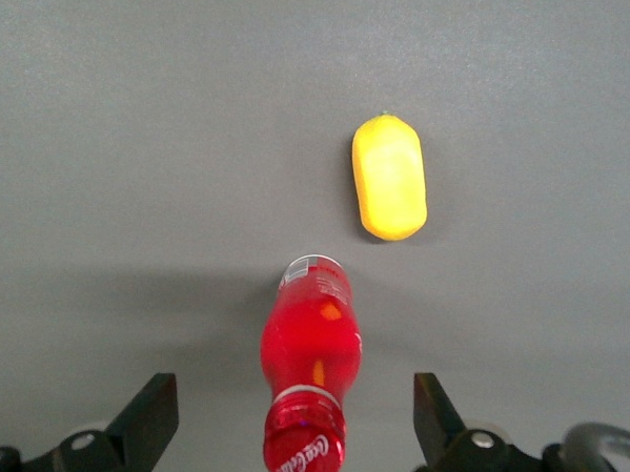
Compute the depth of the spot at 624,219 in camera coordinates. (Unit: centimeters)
30 cm

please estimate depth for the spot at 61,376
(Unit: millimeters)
323 mm

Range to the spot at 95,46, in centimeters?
28 cm

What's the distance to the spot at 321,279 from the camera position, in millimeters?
243 mm

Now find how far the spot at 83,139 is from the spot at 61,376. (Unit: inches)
7 in

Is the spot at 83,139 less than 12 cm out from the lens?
No

